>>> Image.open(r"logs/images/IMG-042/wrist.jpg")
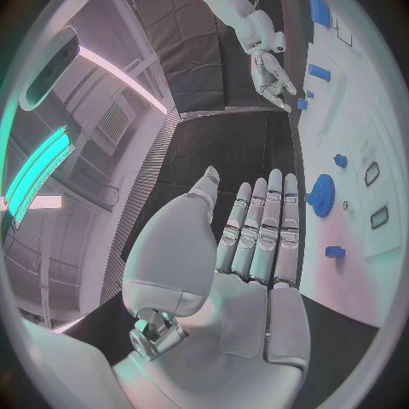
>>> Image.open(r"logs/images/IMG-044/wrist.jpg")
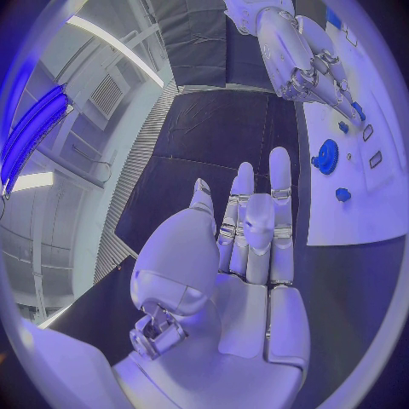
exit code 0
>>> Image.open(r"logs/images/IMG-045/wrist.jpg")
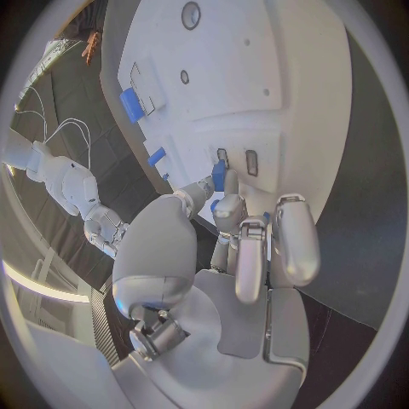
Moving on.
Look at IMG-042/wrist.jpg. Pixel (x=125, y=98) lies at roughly 1.51m from the camera.
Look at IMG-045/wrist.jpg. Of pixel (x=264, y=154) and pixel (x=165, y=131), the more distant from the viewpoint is pixel (x=165, y=131).
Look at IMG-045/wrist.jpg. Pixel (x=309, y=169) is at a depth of 0.07m.
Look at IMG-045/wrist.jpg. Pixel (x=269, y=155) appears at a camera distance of 0.09m.
